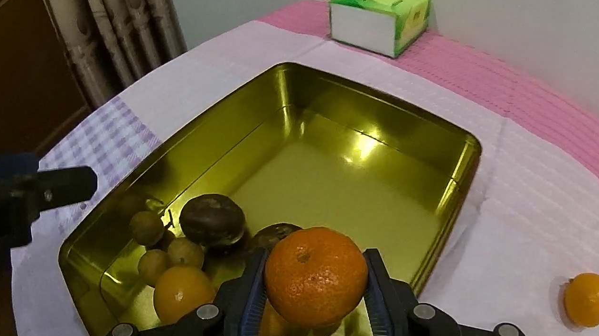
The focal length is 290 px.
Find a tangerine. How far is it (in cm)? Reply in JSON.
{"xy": [316, 275], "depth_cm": 9.5}
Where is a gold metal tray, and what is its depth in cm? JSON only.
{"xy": [364, 126], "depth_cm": 22.9}
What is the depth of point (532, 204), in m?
0.187
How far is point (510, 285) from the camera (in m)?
0.152
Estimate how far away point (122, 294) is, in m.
0.160
